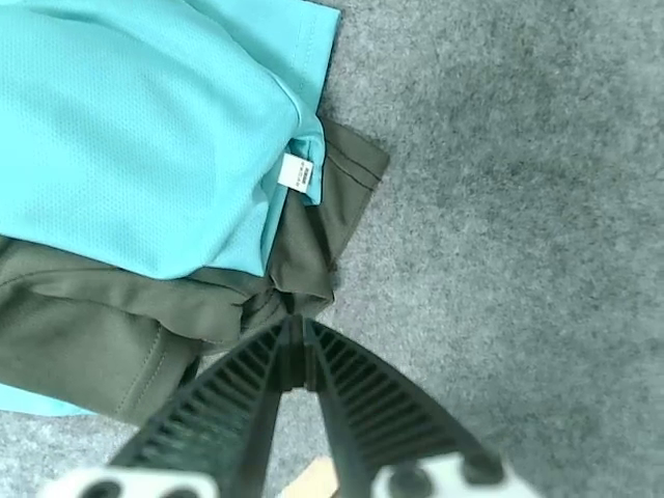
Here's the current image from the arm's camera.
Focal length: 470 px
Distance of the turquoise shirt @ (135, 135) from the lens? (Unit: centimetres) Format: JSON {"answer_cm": 17.0}
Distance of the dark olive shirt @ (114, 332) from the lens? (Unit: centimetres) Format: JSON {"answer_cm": 18.9}
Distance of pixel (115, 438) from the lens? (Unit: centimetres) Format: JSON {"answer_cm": 24.6}
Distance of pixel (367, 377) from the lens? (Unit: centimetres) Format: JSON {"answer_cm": 10.2}
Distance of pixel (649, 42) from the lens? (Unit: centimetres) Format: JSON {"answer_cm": 20.2}
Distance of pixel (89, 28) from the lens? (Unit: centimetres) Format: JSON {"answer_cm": 17.3}
